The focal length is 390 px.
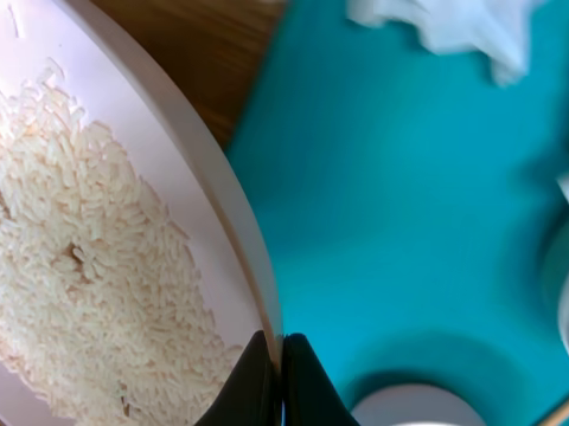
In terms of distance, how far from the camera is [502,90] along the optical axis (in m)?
0.20

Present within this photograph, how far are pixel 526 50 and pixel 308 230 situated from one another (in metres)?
0.15

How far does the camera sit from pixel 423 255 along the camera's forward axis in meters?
0.24

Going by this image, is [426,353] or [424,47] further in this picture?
[426,353]

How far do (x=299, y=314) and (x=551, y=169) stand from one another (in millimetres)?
173

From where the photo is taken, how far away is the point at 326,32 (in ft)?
0.68

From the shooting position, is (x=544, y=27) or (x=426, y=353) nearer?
(x=544, y=27)

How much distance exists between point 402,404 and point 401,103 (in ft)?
0.63

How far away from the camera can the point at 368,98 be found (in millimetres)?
214

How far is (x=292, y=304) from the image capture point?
10.22 inches

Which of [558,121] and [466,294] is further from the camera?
[466,294]

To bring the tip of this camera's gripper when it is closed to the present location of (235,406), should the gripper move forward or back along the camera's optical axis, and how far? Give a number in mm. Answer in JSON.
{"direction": "back", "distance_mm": 36}

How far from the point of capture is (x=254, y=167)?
9.16 inches

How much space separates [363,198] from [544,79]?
4.41 inches

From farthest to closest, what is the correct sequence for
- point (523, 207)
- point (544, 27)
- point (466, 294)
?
1. point (466, 294)
2. point (523, 207)
3. point (544, 27)

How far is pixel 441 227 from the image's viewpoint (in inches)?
9.14

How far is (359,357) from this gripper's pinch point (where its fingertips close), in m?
0.19

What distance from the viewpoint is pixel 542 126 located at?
0.21 meters

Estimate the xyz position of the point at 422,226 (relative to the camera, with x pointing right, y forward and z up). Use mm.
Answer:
(83, 233, -8)

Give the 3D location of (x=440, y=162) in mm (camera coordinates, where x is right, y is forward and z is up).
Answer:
(89, 220, 29)

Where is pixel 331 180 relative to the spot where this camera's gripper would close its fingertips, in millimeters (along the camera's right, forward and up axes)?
(30, 135, 53)

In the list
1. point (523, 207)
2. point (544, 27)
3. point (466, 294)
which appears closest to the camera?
point (544, 27)

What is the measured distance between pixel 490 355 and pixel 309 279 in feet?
0.43

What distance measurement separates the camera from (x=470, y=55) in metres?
0.20

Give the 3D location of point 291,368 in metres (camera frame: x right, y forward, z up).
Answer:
(0.001, 0.073, -0.030)

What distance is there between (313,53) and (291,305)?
0.16 meters

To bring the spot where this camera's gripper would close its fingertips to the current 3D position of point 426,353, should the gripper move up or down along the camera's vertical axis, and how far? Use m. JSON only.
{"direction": "down", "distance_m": 0.061}
